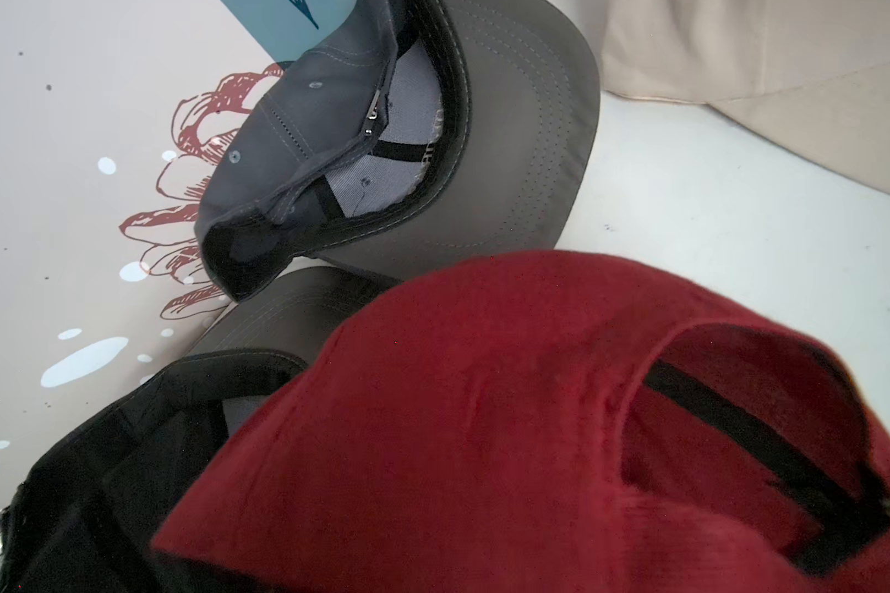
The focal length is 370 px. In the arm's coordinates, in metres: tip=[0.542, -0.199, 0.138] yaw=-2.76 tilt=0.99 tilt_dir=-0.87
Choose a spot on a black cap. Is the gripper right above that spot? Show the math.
Black cap: at (102, 475)
Spot straight below the gripper: (500, 455)
Error right in the picture ≈ -0.237 m
Error up in the picture ≈ -0.011 m
Picture right, in the arm's axes = (cos(yaw), sin(yaw)) = (cos(-2.76), sin(-2.76)) = (-0.928, -0.372)
Picture up, in the arm's axes = (-sin(yaw), cos(yaw)) = (0.372, -0.928)
Move = error right * picture right + error up * picture up = -0.237 * (-0.928, -0.372) + (-0.011) * (0.372, -0.928) = (0.216, 0.098) m
Goal = tip + move = (0.542, -0.199) + (0.216, 0.098) = (0.758, -0.101) m
Distance to move = sqrt(0.216^2 + 0.098^2) = 0.237 m
Lined up (within 0.02 m)? 0.237 >= 0.02, so no
